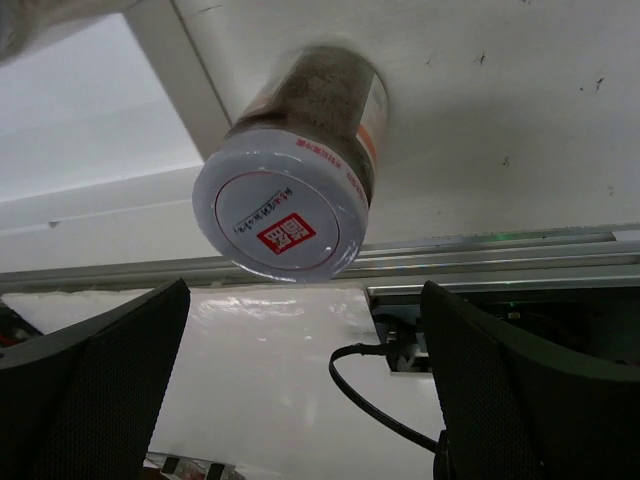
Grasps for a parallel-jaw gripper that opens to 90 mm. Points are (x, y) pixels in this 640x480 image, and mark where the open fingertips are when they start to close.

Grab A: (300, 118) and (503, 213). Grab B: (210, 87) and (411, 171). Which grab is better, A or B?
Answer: B

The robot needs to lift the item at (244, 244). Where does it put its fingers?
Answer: [[195, 131], [392, 217]]

